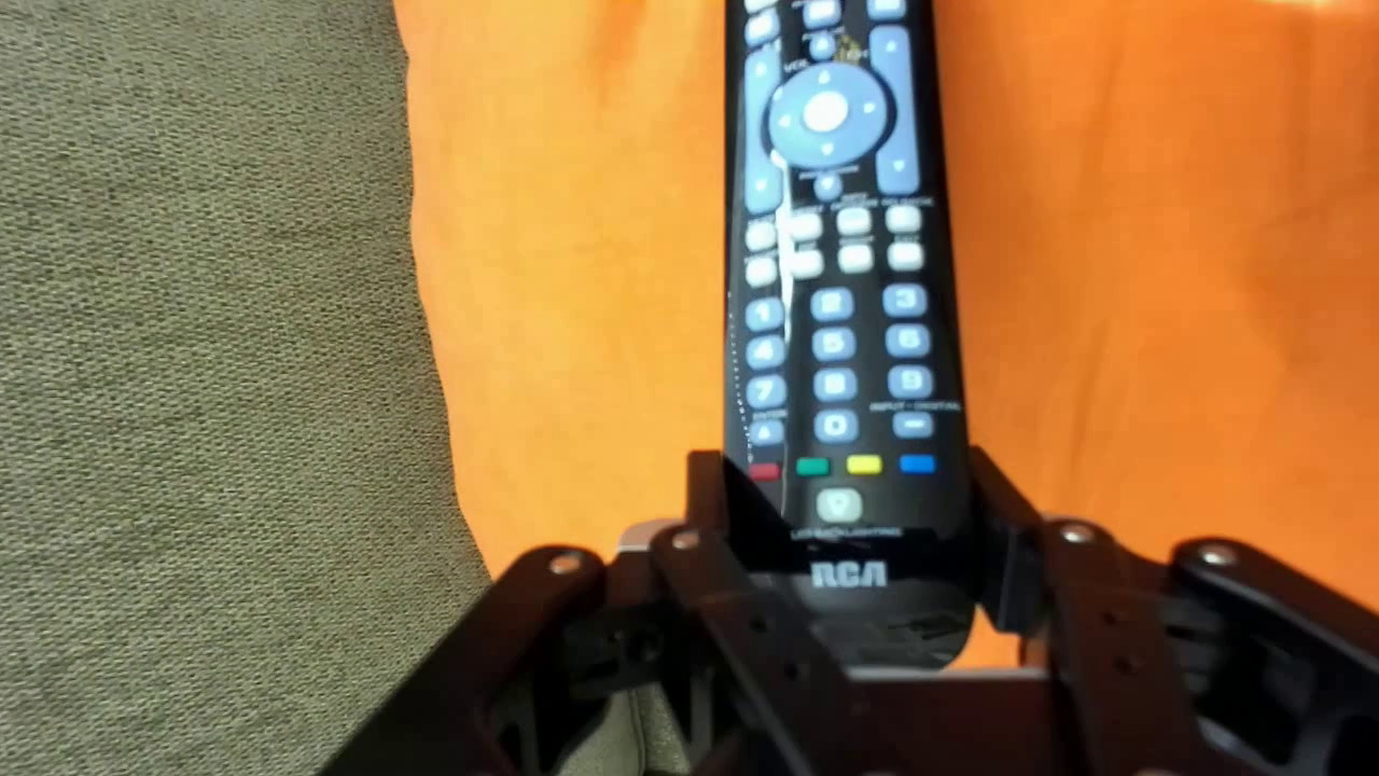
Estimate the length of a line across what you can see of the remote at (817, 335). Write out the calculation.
True span: about 4.5 cm
Edges: (725, 340), (956, 328)
Span in pixels = sqrt((956 - 725)^2 + (340 - 328)^2) = 231 px
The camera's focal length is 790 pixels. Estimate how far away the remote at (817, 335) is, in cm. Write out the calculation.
Depth = focal length * true span / span in pixels = 790 * 4.5 / 231 = 15.4 cm
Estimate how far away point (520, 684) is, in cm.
9.3
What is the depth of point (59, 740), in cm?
30.4
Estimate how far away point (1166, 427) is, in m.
0.212
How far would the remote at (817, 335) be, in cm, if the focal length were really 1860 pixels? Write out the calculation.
Depth = focal length * true span / span in pixels = 1860 * 4.5 / 231 = 36.2 cm
